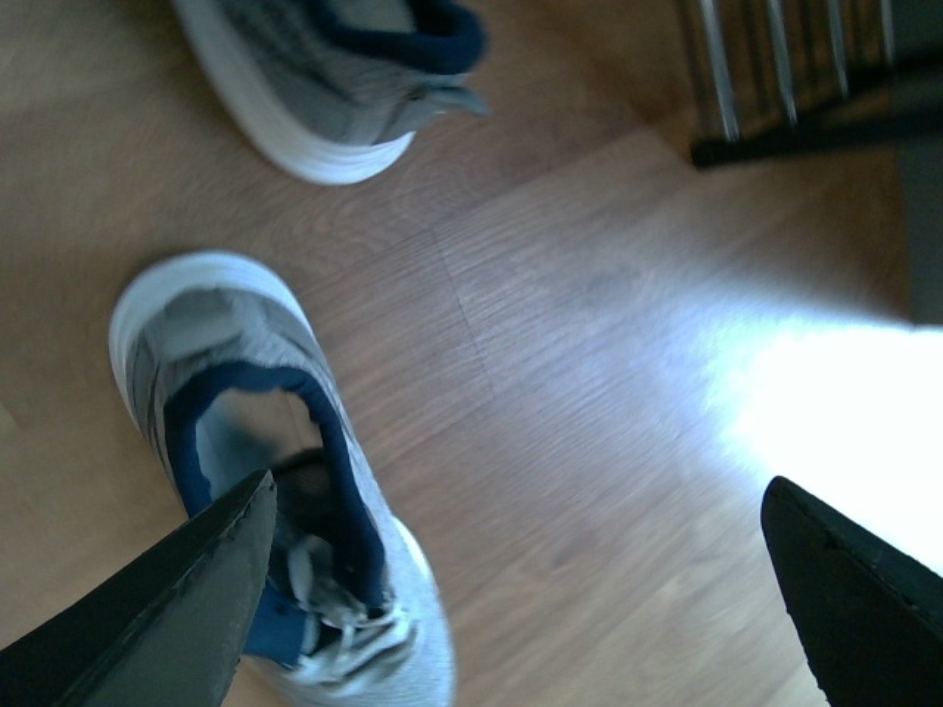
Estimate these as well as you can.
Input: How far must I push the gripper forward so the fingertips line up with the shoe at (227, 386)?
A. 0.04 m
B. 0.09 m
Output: B
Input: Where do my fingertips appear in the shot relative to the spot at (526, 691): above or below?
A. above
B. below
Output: A
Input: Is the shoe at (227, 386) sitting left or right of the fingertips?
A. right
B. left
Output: B
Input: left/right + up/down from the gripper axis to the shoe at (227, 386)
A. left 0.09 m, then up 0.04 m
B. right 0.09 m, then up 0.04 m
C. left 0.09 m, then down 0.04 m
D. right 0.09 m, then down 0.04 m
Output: C
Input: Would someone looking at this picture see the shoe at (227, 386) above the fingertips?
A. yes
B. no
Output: A
